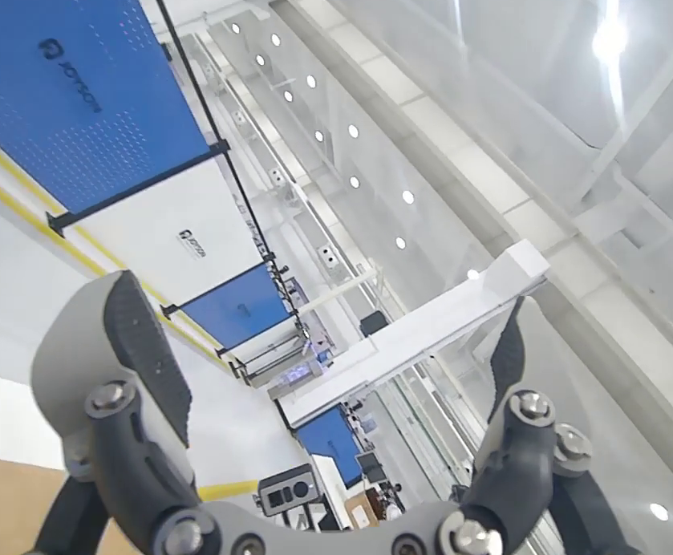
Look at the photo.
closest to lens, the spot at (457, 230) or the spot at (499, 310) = spot at (499, 310)
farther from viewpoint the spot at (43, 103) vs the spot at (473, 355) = spot at (473, 355)
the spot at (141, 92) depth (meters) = 1.9
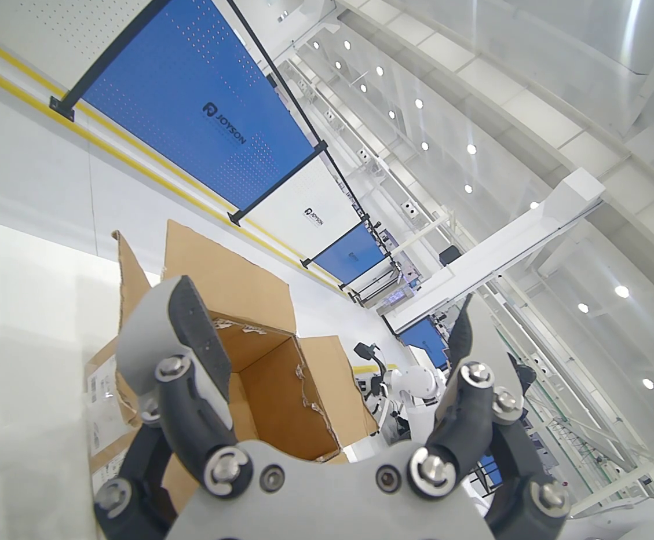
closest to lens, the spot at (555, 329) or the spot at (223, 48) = spot at (223, 48)
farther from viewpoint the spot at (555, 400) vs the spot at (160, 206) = spot at (555, 400)
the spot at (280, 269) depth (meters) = 3.2
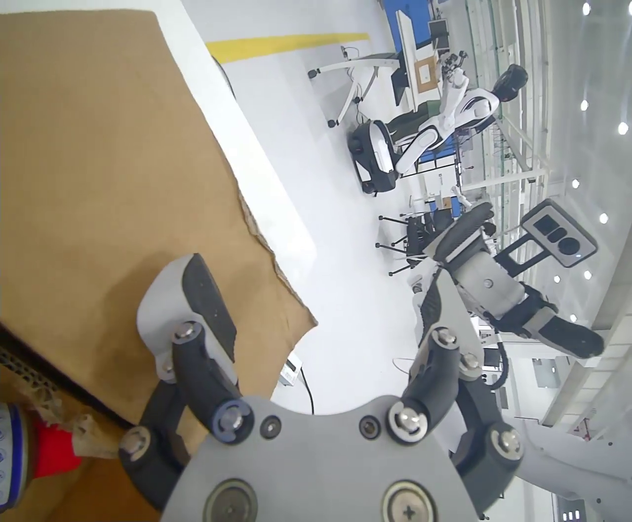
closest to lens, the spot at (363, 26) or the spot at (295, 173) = spot at (295, 173)
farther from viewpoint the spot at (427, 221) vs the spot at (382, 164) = spot at (427, 221)
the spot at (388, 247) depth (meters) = 3.1
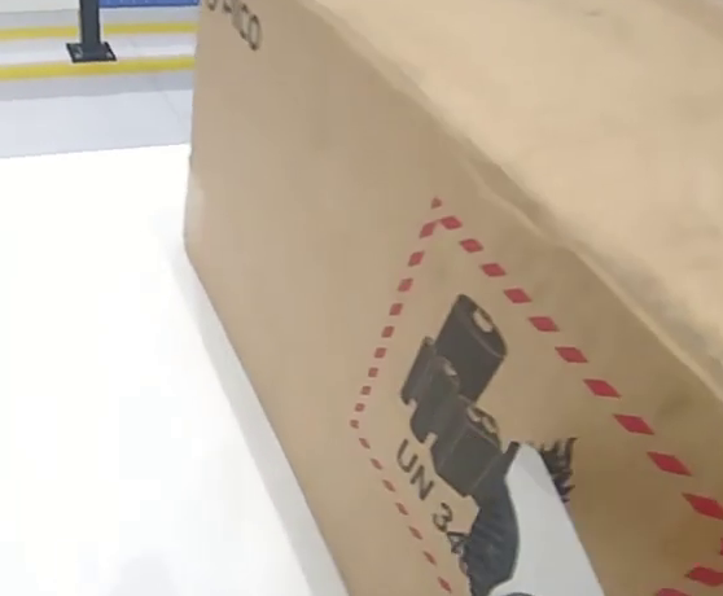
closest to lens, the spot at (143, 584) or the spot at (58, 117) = spot at (143, 584)
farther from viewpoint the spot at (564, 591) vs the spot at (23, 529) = spot at (23, 529)
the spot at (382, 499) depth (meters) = 0.2
